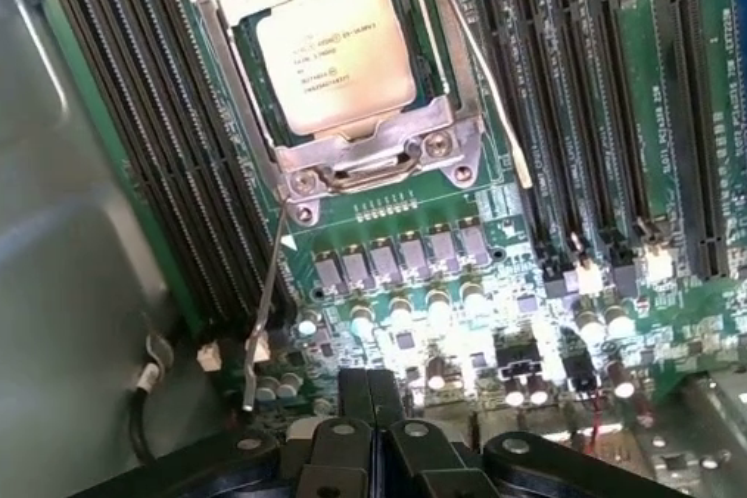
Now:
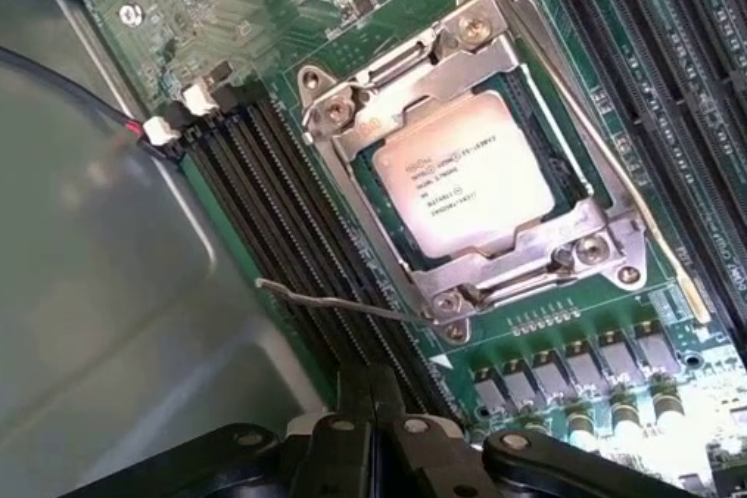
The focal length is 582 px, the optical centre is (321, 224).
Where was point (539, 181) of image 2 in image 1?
[406, 74]
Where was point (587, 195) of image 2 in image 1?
[443, 93]
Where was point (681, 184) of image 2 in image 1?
[517, 97]
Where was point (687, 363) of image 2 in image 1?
[493, 256]
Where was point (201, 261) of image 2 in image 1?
[51, 106]
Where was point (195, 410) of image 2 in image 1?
[33, 256]
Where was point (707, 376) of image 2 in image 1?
[506, 268]
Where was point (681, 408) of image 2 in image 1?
[482, 294]
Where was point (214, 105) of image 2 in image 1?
out of view
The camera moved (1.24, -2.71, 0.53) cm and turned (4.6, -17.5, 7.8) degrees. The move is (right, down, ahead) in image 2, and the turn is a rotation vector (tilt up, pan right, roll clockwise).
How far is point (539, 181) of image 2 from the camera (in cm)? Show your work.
Same point in image 1: (406, 74)
Lens distortion: small
Without the rotation = (406, 74) rotated by (-4.6, 17.5, -7.8) degrees = (578, 88)
Shift in y = 88 - 181 = -93 px
Pixels from centre = 88 - 224 = -136 px
Depth = (focal length * move down - pixels from centre * move ahead) / shift = (582 * (-2.71) - (-136) * 0.53) / (-93) = (-1577.22 - (-72.08)) / (-93) = -1505.14 / (-93) = 16.2 cm
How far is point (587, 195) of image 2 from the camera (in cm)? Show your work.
Same point in image 1: (443, 93)
Lens distortion: small
Without the rotation = (443, 93) rotated by (-4.6, 17.5, -7.8) degrees = (625, 100)
Shift in y = 100 - 195 = -95 px
Pixels from centre = 100 - 224 = -124 px
Depth = (focal length * move down - pixels from centre * move ahead) / shift = (582 * (-2.71) - (-124) * 0.53) / (-95) = (-1577.22 - (-65.72)) / (-95) = -1511.5 / (-95) = 15.9 cm
